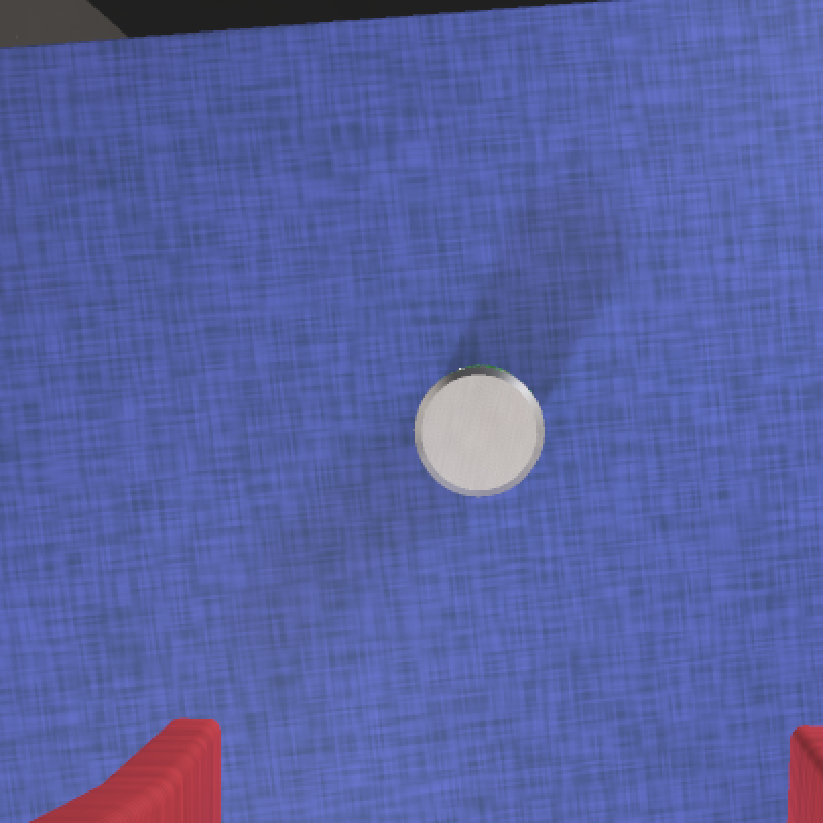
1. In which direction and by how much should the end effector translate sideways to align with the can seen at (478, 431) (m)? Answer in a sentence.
The arm's lateral step to align the jaws with the can seen at (478, 431) is 0.016 m left.
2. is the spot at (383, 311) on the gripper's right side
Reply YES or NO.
NO
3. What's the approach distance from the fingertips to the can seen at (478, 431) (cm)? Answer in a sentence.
For the fingertips to be even with the can seen at (478, 431), the arm must advance 24.3 cm.
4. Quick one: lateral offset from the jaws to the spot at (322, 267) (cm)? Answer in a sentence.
Relative to the jaws, the side-to-side position of the spot at (322, 267) is 12.4 cm left.
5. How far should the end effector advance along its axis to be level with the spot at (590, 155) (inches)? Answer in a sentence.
Along the gripper's pointing direction, the spot at (590, 155) lies ahead of the fingertips by 14.5 in.
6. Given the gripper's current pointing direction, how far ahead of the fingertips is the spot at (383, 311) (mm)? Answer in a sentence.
For the fingertips to be even with the spot at (383, 311), the arm must advance 363 mm.
